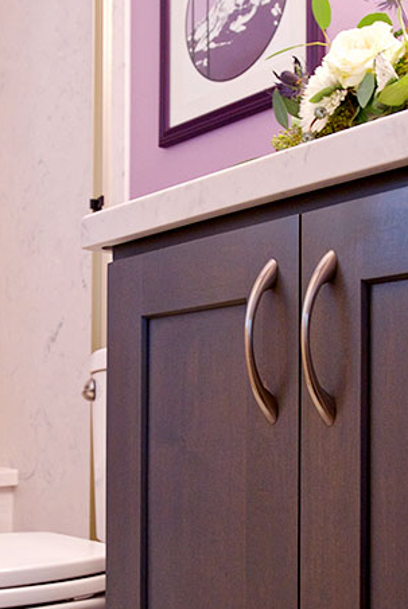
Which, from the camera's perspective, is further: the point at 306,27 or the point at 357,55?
the point at 306,27

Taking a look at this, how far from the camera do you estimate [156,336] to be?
91 cm

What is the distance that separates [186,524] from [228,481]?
0.25 feet

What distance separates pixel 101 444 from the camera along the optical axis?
1.58 m

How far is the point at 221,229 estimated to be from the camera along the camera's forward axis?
2.80 ft

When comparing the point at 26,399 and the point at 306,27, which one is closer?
the point at 306,27

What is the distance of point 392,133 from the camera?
2.25 ft

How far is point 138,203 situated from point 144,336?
14cm

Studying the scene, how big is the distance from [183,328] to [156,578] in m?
0.25

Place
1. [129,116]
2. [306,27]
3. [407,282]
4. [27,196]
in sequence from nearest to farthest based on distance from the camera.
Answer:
[407,282]
[306,27]
[129,116]
[27,196]

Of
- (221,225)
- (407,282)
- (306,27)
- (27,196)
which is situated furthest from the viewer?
(27,196)

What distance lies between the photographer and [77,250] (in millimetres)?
2061

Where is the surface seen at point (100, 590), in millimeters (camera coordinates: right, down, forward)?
(-150, 414, 1248)

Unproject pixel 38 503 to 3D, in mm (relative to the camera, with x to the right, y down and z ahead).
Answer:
(-393, 472, 2069)

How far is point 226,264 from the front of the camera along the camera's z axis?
2.70ft

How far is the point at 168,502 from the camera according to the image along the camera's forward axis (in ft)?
2.85

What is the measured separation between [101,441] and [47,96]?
3.27 ft

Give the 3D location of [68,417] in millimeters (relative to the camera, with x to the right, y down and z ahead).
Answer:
(-311, 259, 2017)

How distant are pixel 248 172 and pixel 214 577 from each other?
0.37 metres

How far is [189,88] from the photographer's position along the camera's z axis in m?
1.75

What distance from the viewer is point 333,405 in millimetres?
701

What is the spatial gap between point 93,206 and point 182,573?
1.22m
